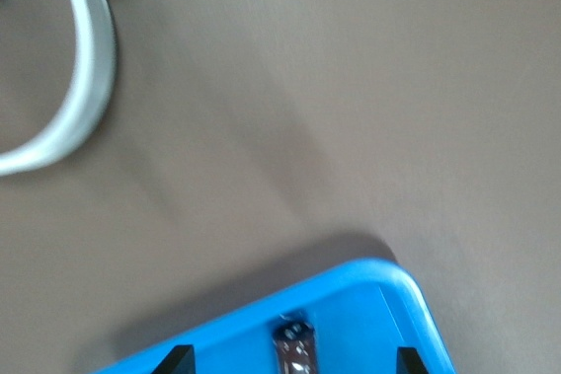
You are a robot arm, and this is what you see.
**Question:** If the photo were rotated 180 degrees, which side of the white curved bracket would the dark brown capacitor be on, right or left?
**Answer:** Left.

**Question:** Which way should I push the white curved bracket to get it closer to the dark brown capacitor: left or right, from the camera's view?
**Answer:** Right.

